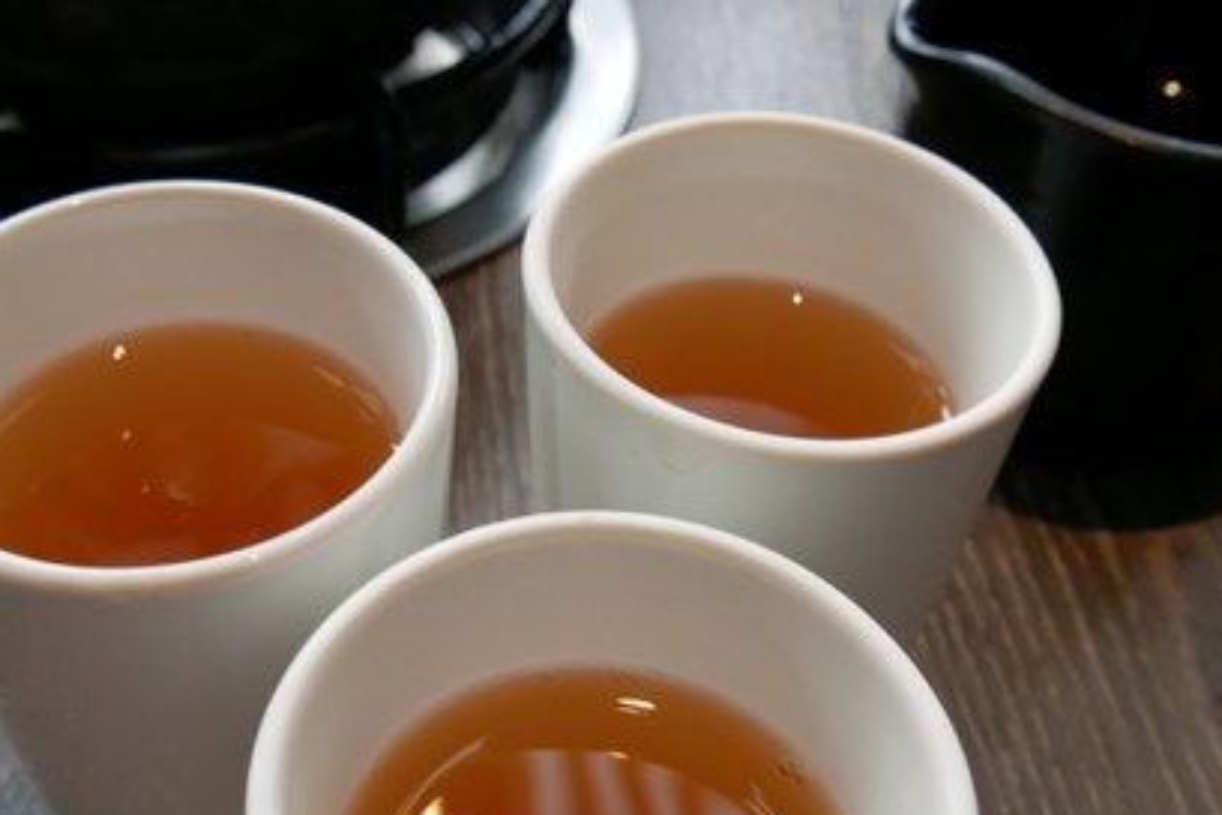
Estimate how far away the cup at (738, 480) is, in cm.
24.5
